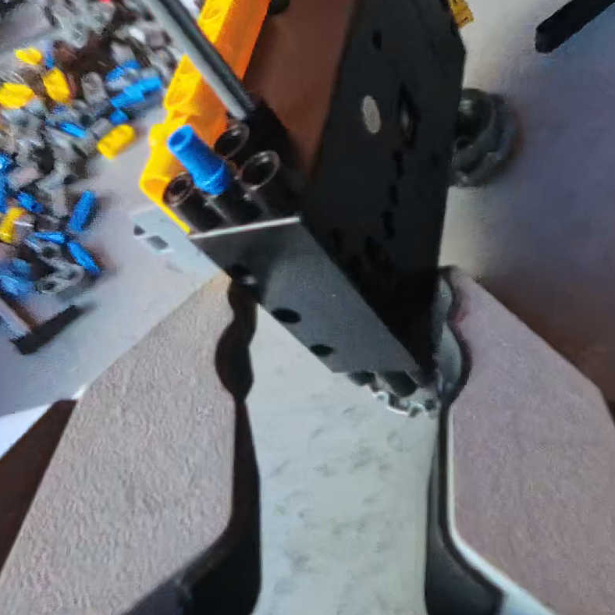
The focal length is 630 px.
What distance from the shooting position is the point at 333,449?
178 mm

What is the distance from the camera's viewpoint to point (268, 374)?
0.196 m

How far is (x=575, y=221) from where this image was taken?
0.645ft

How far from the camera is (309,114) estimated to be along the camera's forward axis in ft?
0.366

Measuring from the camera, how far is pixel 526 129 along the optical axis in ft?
0.722
